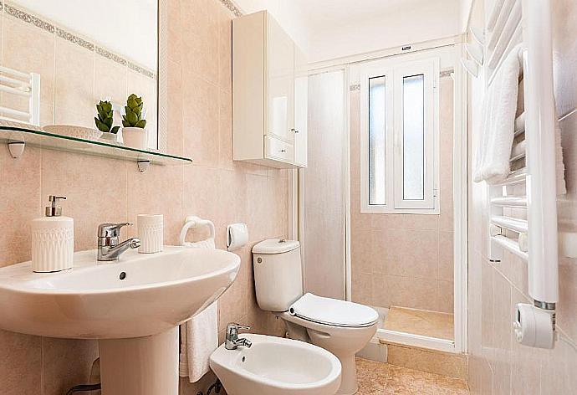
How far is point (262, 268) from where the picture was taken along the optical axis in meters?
1.99

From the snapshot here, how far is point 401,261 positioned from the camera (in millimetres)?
2982

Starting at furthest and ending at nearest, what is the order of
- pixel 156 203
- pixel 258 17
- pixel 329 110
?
pixel 329 110 > pixel 258 17 > pixel 156 203

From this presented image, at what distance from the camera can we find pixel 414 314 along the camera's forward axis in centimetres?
284

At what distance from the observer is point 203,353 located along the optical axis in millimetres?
1398

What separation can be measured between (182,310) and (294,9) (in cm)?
238

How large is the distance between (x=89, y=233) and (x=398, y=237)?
246cm

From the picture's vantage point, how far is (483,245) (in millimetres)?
1638

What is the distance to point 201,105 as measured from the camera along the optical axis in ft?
5.23

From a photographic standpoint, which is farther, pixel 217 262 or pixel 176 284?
pixel 217 262

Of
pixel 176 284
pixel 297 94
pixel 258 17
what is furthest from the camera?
pixel 297 94

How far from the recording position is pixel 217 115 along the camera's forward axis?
1716mm

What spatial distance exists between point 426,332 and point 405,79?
6.38 ft

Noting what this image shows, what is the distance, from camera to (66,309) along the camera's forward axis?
0.63 m

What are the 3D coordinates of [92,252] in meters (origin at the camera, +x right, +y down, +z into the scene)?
(-0.60, 0.17, 1.06)

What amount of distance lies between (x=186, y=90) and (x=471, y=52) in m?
1.10

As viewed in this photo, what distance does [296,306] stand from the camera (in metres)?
2.02

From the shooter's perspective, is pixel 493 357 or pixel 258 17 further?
pixel 258 17

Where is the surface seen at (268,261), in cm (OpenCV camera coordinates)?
(-11, 36, 198)

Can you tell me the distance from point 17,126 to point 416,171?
263 cm

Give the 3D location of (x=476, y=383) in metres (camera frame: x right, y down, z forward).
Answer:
(0.96, 0.95, 1.79)

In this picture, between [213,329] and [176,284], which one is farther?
[213,329]

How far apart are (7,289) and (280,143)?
4.69ft
